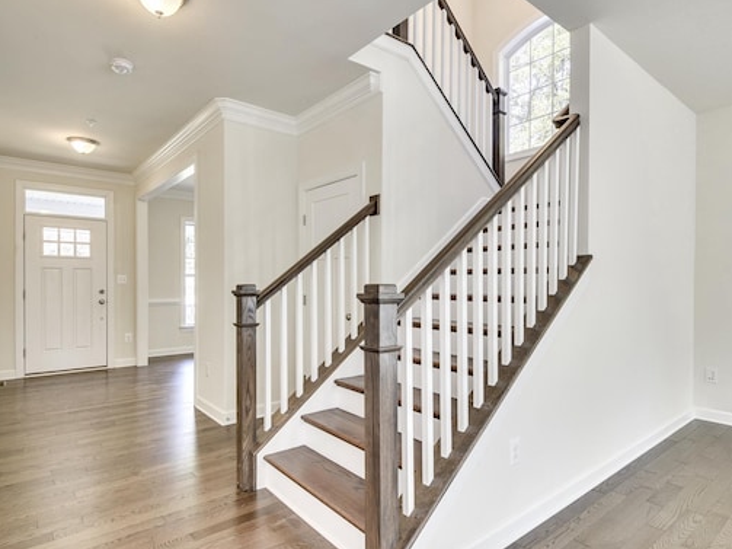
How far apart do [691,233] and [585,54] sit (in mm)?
2063

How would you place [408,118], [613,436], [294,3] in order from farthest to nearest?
[408,118], [613,436], [294,3]

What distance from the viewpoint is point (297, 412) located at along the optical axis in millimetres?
2476

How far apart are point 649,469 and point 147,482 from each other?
302 centimetres

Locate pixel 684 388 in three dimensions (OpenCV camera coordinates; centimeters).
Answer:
(258, 92, 358)

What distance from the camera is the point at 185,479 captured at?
244 centimetres

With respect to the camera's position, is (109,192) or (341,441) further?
(109,192)

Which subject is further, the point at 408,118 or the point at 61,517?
the point at 408,118

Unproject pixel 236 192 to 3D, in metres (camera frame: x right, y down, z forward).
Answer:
(-1.09, -0.68, 3.50)

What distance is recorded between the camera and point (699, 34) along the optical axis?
2.54m

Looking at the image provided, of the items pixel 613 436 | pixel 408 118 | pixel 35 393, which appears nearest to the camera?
pixel 613 436

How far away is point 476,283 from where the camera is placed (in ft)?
6.32

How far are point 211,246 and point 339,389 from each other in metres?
1.83

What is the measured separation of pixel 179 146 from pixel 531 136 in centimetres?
376

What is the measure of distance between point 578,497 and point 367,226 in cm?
199

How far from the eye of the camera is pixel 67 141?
425 centimetres

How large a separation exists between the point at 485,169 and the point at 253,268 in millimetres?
2195

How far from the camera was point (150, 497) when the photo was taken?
2.23 metres

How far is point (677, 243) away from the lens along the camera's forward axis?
136 inches

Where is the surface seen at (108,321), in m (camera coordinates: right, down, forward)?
(-3.40, 0.61, 5.43)

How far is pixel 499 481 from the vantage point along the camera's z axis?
1901 millimetres

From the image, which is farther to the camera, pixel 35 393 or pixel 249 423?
pixel 35 393

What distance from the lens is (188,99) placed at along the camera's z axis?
334 cm
